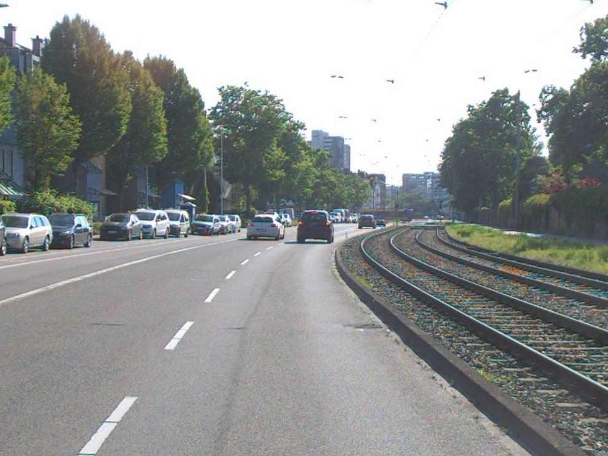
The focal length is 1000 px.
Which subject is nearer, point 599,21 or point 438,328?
point 438,328

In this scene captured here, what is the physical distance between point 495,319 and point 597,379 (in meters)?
5.45

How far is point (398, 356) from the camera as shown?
11062 mm

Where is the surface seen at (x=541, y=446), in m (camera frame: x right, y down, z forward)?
(1.62, 1.42, 6.83)

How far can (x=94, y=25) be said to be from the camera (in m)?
62.9

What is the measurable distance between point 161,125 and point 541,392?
65.1 m

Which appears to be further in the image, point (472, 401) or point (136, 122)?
point (136, 122)

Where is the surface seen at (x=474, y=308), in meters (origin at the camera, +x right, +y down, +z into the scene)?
(2.86, 1.29, 16.82)

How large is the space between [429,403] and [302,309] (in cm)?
814

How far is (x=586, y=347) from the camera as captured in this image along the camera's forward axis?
40.1 feet

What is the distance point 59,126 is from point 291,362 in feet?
170

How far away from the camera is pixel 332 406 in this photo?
7.92 metres

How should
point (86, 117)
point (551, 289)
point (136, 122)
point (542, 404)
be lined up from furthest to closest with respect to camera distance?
1. point (136, 122)
2. point (86, 117)
3. point (551, 289)
4. point (542, 404)

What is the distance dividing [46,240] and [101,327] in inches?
1160

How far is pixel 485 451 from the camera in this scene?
6528 mm

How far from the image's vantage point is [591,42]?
68.6m

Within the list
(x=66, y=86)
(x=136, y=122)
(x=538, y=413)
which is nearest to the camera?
(x=538, y=413)

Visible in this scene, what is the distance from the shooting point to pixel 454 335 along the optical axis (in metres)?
12.6

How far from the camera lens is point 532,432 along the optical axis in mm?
7096

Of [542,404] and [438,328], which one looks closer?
[542,404]

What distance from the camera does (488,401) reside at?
8.46 m

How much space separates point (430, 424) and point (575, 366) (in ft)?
12.3

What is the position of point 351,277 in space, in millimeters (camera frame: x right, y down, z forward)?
(1116, 1108, 23434)
